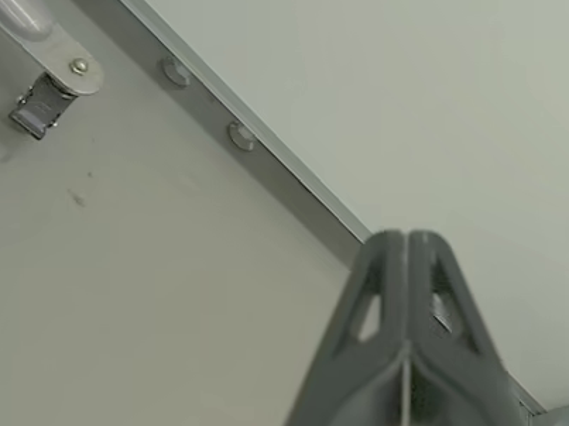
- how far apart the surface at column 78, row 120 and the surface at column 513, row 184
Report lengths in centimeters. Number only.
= 43.4
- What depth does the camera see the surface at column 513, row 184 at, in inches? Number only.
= 27.3
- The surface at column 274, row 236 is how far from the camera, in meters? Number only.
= 0.800
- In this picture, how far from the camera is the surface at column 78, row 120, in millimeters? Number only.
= 677
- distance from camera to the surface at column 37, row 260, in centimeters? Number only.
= 59.1
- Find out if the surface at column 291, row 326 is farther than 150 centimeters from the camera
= no
